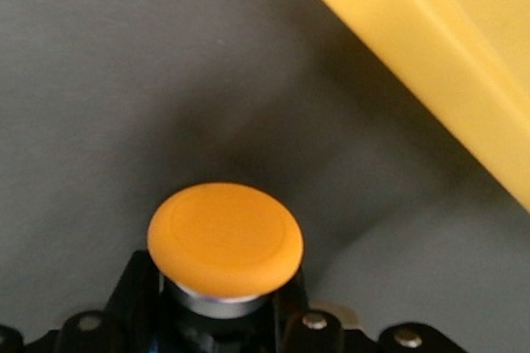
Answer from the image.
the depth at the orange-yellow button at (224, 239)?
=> Depth: 0.127 meters.
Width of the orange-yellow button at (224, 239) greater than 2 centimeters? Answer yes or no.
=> yes
